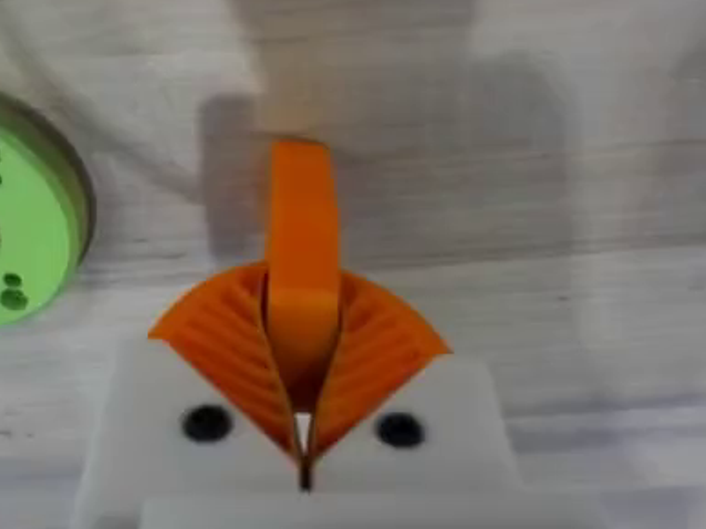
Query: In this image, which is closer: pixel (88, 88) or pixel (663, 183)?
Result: pixel (88, 88)
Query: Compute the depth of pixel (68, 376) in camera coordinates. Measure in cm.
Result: 27.9
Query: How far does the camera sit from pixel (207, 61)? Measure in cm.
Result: 21.2
